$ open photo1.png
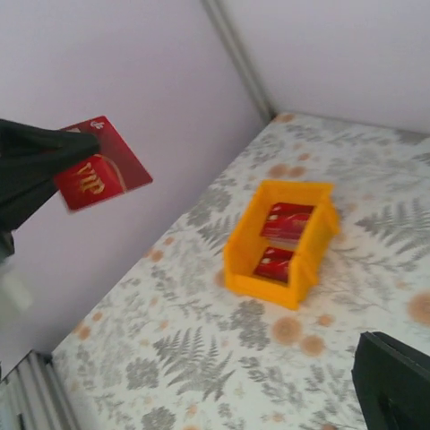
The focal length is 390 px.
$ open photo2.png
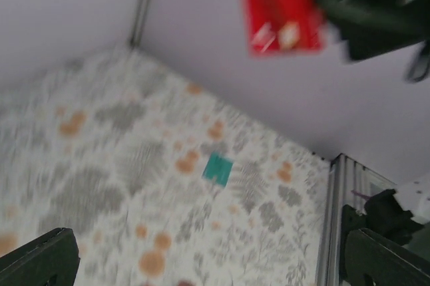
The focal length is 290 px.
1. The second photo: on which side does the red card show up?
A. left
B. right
B
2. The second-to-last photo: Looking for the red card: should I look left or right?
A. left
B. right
A
